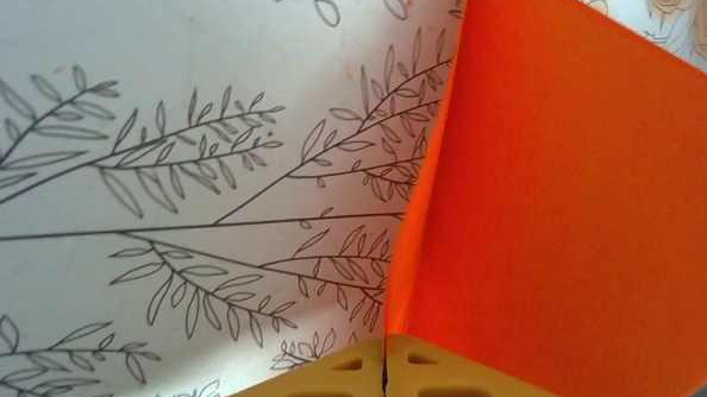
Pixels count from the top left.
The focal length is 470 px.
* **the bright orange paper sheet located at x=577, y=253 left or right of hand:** right
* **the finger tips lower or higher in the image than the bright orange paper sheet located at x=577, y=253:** lower
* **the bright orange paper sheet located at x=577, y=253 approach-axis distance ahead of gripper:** 1.4 cm
